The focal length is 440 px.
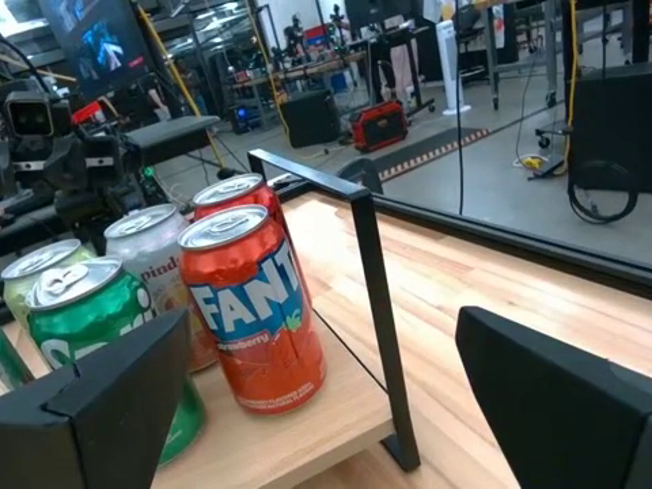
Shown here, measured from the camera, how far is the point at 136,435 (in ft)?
0.248

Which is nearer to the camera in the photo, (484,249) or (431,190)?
(484,249)

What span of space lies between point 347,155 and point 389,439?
4143 millimetres

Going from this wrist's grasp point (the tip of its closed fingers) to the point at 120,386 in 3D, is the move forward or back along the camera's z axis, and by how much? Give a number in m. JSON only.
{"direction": "back", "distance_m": 0.041}

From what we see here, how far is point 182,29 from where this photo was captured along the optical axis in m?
4.346

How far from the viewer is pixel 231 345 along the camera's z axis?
0.816 feet

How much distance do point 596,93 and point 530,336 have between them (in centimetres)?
251.8

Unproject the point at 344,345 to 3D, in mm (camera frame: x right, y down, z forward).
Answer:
(13, 75, 328)

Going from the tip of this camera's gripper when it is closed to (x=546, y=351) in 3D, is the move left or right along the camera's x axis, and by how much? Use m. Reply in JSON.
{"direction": "right", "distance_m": 0.038}

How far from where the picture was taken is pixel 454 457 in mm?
277

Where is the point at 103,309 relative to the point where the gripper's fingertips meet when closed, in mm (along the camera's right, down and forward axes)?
(-114, 14, 104)

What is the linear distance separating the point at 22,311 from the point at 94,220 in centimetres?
38.3

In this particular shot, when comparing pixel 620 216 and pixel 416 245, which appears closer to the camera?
pixel 416 245

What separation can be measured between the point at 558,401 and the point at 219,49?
197.20 inches

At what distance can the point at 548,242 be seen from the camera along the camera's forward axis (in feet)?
1.480

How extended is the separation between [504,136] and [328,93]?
185.0 cm

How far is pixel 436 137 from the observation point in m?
4.198

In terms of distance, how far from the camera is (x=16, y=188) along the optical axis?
483 millimetres

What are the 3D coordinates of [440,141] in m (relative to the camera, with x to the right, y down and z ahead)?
(1.009, -0.912, 4.015)

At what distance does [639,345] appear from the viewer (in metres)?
0.327

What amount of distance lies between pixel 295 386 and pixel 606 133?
2447 mm

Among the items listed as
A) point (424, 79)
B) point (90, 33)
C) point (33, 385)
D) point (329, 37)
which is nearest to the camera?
point (33, 385)

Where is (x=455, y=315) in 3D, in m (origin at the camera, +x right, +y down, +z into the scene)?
(0.115, 0.064, 0.405)

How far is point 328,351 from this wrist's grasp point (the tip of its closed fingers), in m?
0.223

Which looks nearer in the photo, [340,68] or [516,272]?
[516,272]

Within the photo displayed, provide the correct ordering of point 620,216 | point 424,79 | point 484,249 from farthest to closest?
point 424,79, point 620,216, point 484,249

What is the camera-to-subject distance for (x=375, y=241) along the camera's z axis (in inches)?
8.32
